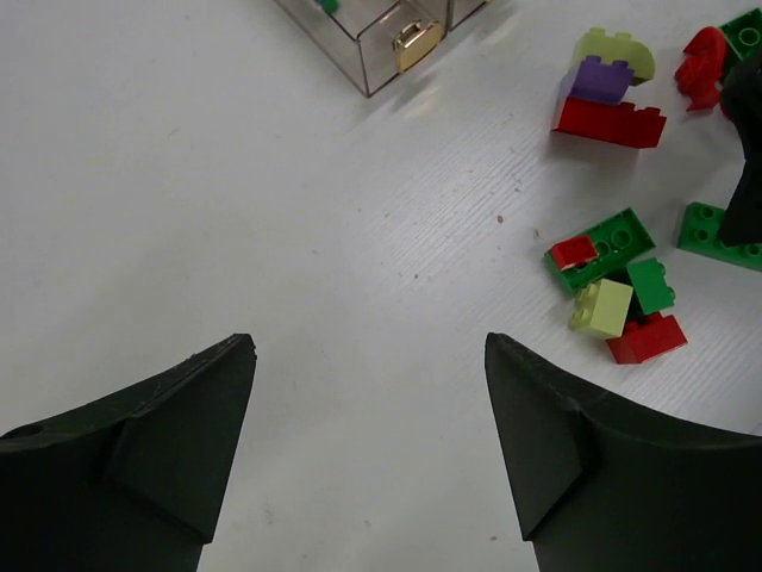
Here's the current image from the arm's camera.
Measured directly from the gripper's fingertips, is the green lego near (620, 238) more than 100 mm away?
1) No
2) Yes
=> 2
If the gripper's fingertips can go 180 mm, is the pale yellow-green brick near (614, 48) close enough to reach in a straight line?
1) No
2) Yes
=> 1
What's the horizontal direction, as seen in this image, that the purple lego near (599, 82) should be moved to line up with the gripper?
1) right
2) left
=> 2
Does moving the gripper forward 400 mm result in the fingertips passing the purple lego near (599, 82)?
1) Yes
2) No
=> 1
On the screen, which way vertically is the green lego near (620, 238) from the purple lego near (599, 82)? Up or down?
1) down
2) up
=> 1
